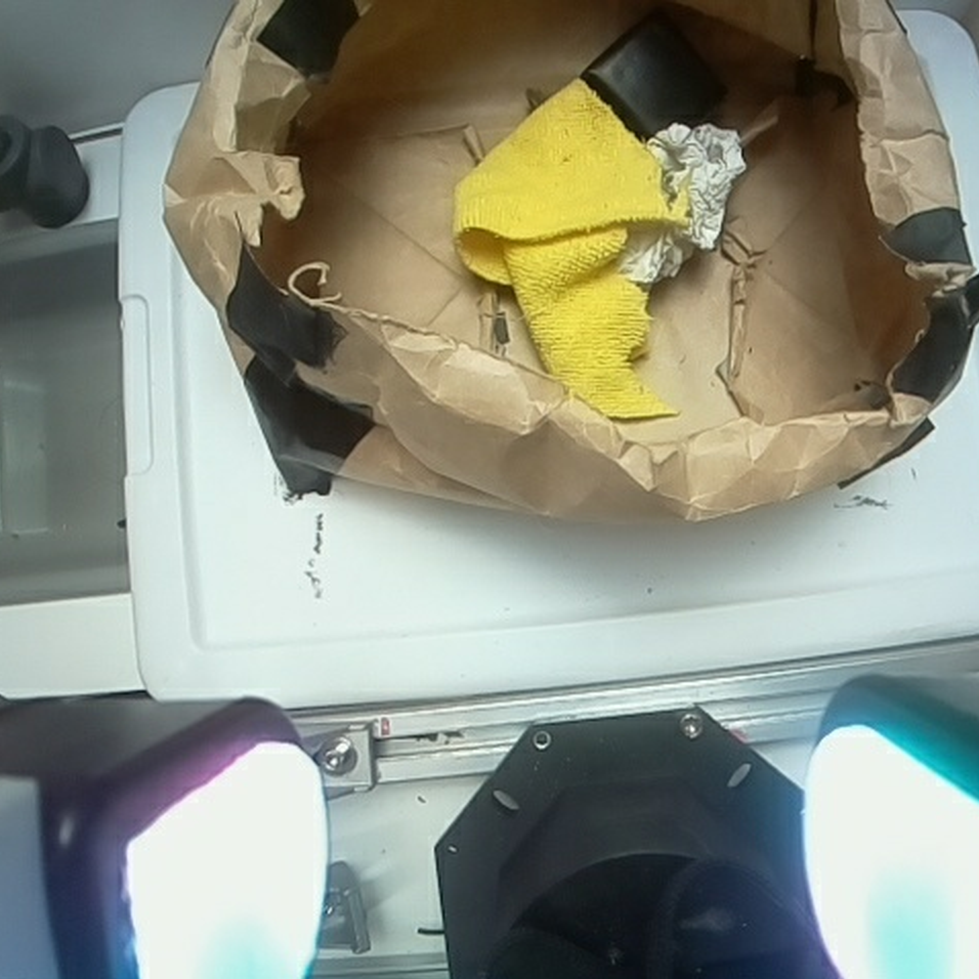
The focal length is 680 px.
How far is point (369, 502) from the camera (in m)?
0.31
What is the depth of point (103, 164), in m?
0.34
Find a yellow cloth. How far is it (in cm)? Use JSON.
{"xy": [572, 244], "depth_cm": 27.2}
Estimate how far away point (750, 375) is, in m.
0.29
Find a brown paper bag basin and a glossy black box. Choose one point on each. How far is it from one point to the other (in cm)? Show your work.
Brown paper bag basin: at (517, 422), depth: about 18.8 cm
Glossy black box: at (656, 70), depth: about 28.1 cm
Difference across the image: about 17.3 cm
Depth difference = 28.1 - 18.8 = 9.3 cm
Distance = sqrt(difference across the image^2 + depth difference^2) = sqrt(17.3^2 + 9.3^2) = 19.6 cm
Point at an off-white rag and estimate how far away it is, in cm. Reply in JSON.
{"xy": [680, 197], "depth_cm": 27.6}
